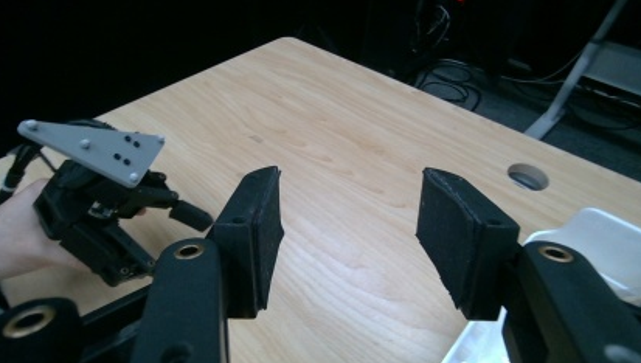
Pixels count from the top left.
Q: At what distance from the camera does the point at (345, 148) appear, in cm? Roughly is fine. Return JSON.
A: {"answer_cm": 47}
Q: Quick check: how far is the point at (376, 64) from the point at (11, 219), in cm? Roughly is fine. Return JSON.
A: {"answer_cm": 169}
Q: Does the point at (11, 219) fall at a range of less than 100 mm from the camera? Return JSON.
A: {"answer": false}
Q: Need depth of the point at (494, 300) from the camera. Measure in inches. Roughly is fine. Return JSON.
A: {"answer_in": 3}
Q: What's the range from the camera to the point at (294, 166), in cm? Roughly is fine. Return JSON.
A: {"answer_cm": 45}
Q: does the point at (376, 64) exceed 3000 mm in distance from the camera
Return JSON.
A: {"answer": false}
